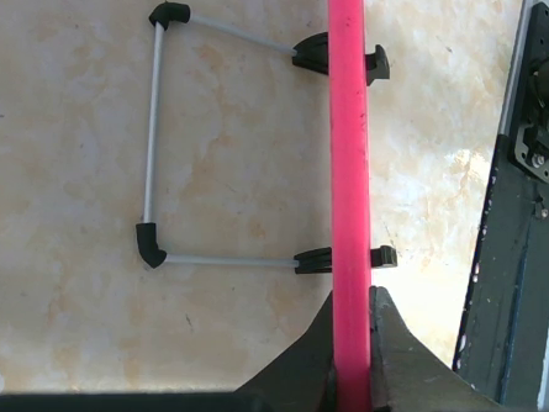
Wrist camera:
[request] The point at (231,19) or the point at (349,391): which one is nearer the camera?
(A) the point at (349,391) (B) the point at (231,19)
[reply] A
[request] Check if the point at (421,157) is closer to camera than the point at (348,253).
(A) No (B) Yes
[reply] A
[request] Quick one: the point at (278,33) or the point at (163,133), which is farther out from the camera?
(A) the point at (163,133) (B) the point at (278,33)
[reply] B
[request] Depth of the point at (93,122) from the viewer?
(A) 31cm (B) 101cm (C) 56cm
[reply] A
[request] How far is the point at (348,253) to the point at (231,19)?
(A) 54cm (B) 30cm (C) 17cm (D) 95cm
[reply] B
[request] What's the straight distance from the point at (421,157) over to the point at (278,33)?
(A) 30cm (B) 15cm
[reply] B
